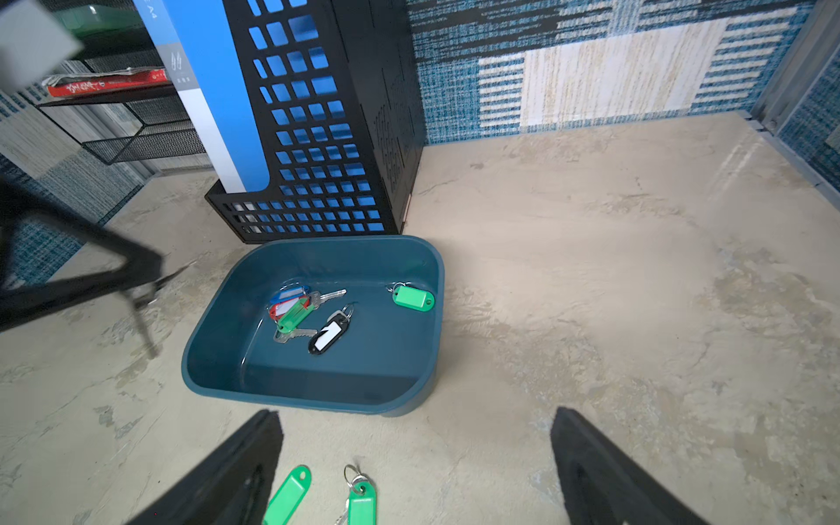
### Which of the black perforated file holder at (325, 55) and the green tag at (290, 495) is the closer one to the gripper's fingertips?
The green tag

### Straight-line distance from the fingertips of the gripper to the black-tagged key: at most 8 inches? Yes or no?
No

